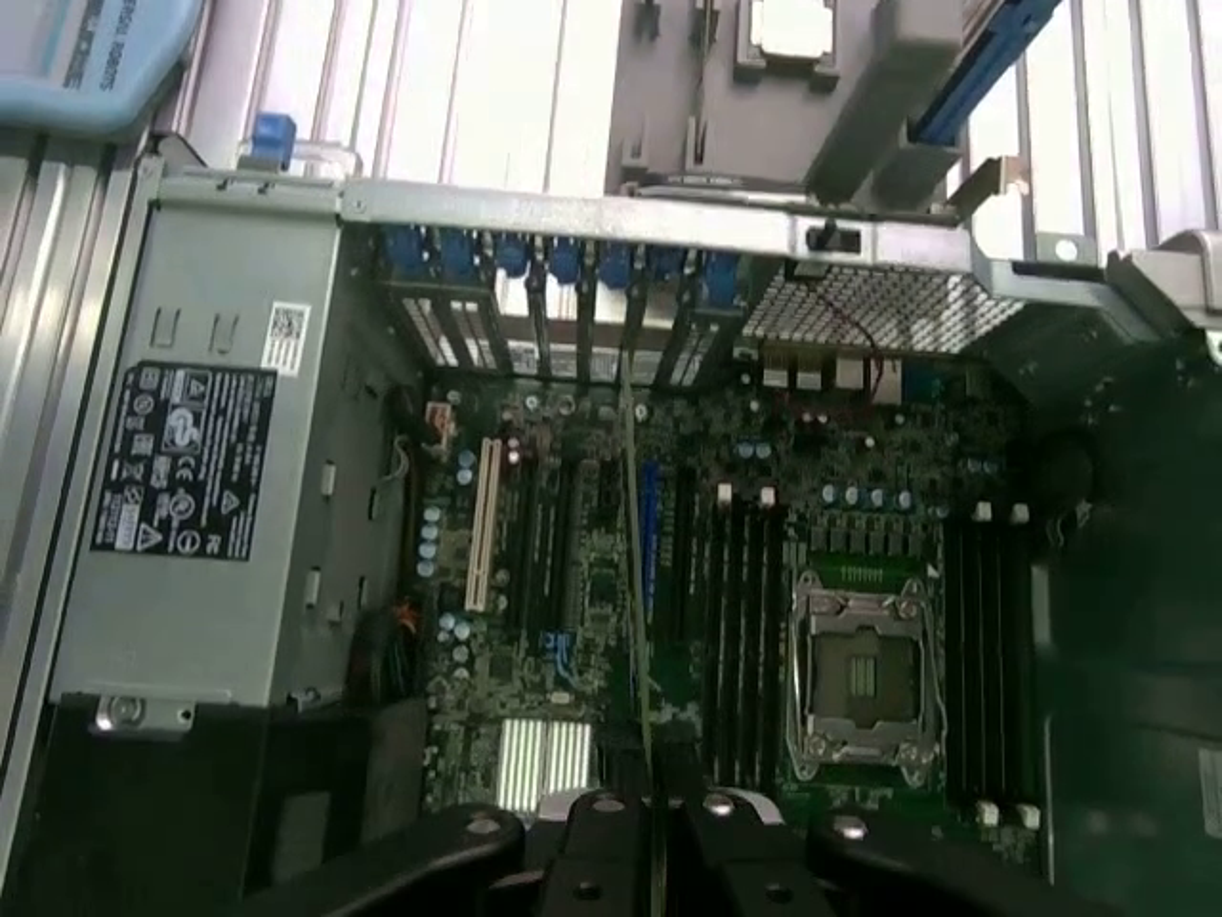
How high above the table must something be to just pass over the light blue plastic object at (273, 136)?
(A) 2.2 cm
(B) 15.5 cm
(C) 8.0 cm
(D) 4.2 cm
B
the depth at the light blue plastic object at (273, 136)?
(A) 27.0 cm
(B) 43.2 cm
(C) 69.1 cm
A
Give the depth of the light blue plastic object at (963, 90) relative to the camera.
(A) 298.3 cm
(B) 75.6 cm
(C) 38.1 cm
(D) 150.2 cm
C
